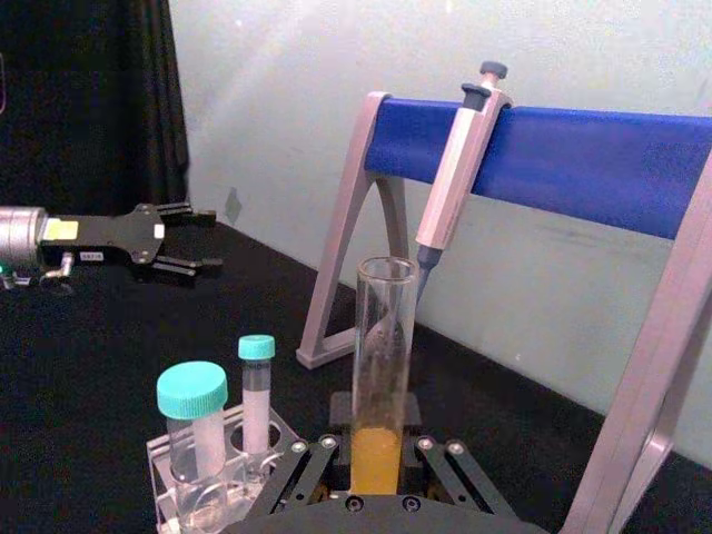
Can you tell if the spot at pixel (63, 104) is closer to the camera than the tube @ (381, 346)? (Y/N) -> N.
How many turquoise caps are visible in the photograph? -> Two
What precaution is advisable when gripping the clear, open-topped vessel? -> Grip gently and keep it upright
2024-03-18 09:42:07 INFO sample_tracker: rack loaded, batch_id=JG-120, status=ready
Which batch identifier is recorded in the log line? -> JG-120
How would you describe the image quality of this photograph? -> Somewhat grainy and soft
